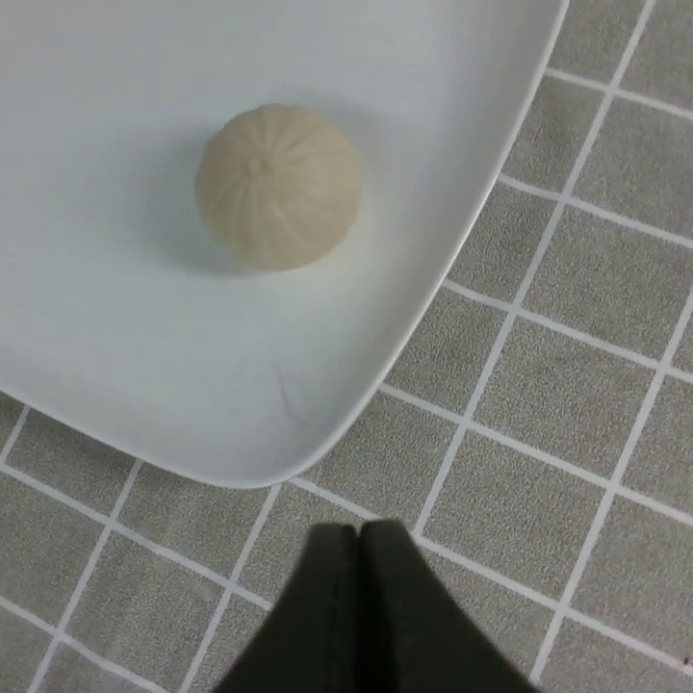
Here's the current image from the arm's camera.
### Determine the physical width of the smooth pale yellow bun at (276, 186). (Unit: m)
0.051 meters

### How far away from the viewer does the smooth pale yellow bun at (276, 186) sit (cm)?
26.3 centimeters

